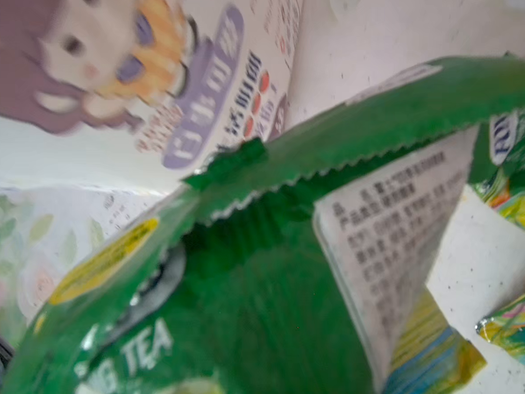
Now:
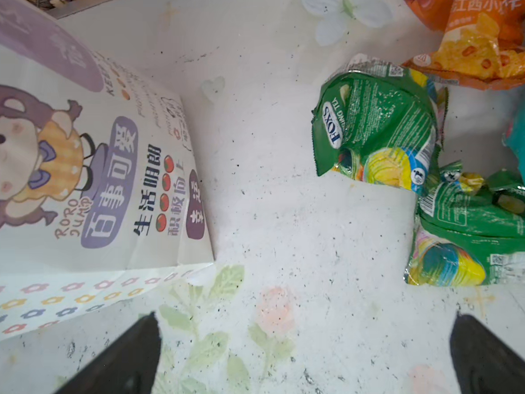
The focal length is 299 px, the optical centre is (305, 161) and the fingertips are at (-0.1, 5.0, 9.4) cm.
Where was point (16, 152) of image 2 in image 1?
[107, 24]
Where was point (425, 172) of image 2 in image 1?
out of view
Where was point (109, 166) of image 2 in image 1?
[207, 70]
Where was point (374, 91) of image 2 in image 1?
out of view
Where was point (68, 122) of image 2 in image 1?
out of view
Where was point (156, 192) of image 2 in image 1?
[244, 113]
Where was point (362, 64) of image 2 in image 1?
out of view
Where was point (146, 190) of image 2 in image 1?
[236, 109]
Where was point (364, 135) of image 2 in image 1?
out of view
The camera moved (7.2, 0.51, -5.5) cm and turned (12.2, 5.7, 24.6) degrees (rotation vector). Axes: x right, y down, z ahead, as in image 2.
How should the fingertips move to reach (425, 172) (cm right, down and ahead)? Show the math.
Same point in image 1: out of view, so can't triangulate
Estimated depth ~ 22.4 cm
Right of the camera = (x - centre x) * depth / focal length = (425 - 305) * 22.4 / 299 = 9.0 cm
Down from the camera = (y - centre y) * depth / focal length = (172 - 161) * 22.4 / 299 = 0.8 cm
From the fingertips = (right, down, depth) - fingertips = (9.0, 0.8, 22.4) - (-0.1, 5.0, 9.4) = (9.1, -4.2, 13.0) cm
Between the fingers? no
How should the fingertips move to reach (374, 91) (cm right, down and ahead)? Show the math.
Same point in image 1: out of view, so can't triangulate
Estimated depth ~ 24.9 cm
Right of the camera ~ 5.7 cm
Down from the camera ~ -5.5 cm
From the fingertips = (right, down, depth) - fingertips = (5.7, -5.5, 24.9) - (-0.1, 5.0, 9.4) = (5.8, -10.5, 15.5) cm
Between the fingers? no
